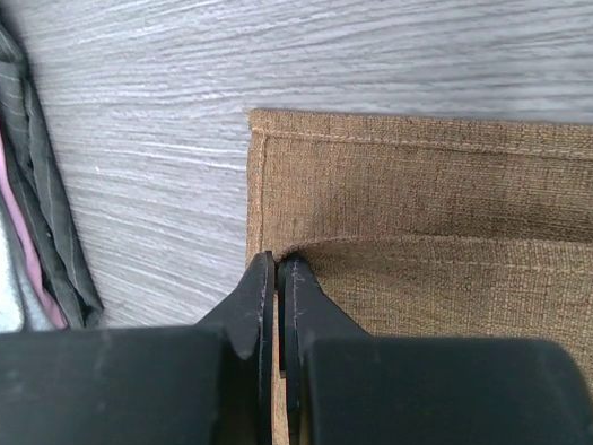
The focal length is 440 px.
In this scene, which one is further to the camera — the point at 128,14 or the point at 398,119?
the point at 128,14

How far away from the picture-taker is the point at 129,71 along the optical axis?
23.0 centimetres

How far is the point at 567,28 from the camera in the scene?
12.0 cm

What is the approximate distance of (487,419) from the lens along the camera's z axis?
0.101 feet

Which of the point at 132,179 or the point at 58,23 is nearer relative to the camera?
the point at 132,179

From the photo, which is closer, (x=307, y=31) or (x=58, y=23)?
(x=307, y=31)

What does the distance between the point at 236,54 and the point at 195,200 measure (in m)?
0.071

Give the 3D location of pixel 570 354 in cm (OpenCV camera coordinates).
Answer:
(8.1, 3.9, 13.1)

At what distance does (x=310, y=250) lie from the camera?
0.154 metres

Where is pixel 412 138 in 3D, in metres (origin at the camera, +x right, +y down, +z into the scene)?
(0.039, -0.028, 0.147)

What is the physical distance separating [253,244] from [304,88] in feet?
0.229

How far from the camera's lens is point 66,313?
279 mm

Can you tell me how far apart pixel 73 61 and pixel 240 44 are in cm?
13.3

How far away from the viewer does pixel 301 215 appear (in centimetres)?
17.8

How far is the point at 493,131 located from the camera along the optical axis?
13.3 centimetres

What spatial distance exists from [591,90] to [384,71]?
6.1 cm

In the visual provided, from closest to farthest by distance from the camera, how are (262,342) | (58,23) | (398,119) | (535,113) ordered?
(262,342) < (535,113) < (398,119) < (58,23)

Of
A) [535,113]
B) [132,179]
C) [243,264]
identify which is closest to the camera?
[535,113]

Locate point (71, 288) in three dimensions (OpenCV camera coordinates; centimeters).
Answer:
(-14.4, 4.2, 28.0)

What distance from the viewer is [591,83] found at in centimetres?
11.8

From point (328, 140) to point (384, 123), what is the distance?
0.023 metres

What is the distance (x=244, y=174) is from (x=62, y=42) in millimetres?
163

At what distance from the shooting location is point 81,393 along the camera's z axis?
3.2cm
